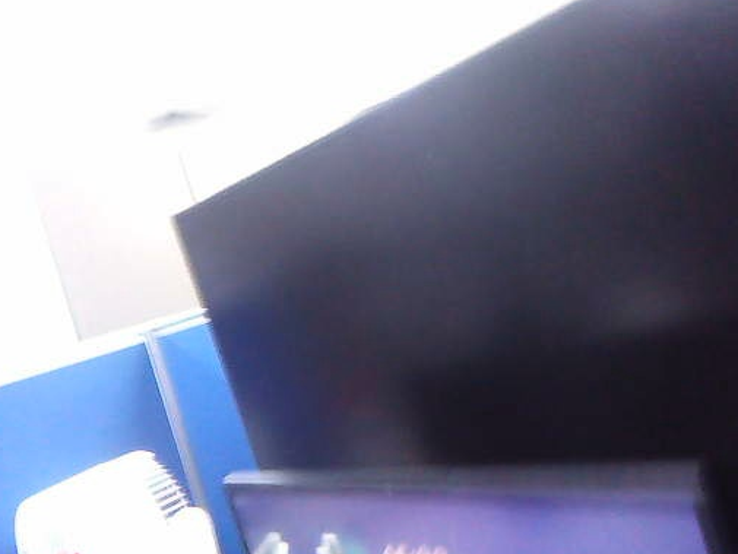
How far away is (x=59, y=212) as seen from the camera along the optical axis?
1799 millimetres

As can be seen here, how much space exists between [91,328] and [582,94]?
1.738 metres

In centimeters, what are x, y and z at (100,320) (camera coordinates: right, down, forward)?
(-75.8, 12.4, 186.9)

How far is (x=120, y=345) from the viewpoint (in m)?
0.917

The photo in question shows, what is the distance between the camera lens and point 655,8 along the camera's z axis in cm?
35.9

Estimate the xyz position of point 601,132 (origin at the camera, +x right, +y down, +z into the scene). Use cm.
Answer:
(13.6, -8.5, 39.3)

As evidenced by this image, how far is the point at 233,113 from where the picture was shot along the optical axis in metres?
1.875

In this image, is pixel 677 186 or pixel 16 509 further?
pixel 16 509

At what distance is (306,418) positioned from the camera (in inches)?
24.73

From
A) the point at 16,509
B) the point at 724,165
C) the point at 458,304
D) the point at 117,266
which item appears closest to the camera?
the point at 724,165

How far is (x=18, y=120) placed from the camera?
174.3 centimetres

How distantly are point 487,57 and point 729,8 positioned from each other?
13.9 centimetres

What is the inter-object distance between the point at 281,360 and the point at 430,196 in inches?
9.41

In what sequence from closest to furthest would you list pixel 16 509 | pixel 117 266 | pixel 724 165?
pixel 724 165 → pixel 16 509 → pixel 117 266

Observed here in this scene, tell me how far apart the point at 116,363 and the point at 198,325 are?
0.138 metres

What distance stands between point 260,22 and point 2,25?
2.044 ft

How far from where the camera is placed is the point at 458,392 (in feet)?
1.675

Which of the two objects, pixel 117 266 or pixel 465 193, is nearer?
pixel 465 193

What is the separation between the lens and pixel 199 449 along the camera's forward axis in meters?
0.959

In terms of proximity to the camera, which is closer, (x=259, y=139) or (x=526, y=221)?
(x=526, y=221)

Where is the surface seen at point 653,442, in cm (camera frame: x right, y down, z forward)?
(17.9, 10.4, 42.1)

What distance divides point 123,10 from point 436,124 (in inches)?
58.99

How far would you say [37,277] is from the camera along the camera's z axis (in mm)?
1763
